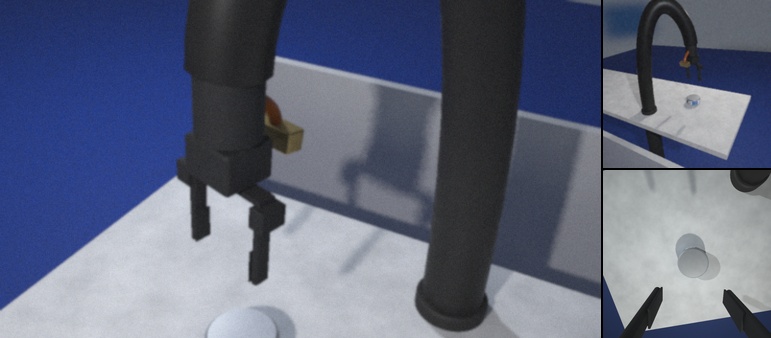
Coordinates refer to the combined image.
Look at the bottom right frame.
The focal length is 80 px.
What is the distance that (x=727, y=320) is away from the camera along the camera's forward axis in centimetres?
112.8

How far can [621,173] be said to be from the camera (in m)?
0.23

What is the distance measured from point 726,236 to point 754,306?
247mm

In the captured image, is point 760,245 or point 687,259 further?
point 760,245

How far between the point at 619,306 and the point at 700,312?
0.28 metres

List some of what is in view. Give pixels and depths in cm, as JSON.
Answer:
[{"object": "can", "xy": [693, 262], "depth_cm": 22.2}]

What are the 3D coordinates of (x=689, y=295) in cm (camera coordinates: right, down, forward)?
(0.7, 13.7, 27.6)

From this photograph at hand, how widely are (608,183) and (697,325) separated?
1548 mm

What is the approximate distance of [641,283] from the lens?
276 millimetres

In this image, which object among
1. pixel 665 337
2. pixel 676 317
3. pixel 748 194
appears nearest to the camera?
pixel 748 194

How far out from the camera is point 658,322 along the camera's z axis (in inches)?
11.69

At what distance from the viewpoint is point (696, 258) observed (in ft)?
0.72

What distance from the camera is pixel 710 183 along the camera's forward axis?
22.3 centimetres

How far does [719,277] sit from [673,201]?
0.864 ft

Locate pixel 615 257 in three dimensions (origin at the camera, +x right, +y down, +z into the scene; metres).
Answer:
(-0.229, 0.011, 0.266)

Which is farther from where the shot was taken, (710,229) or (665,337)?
(665,337)

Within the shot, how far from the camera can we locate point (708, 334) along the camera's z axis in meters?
1.18

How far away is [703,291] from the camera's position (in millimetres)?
271
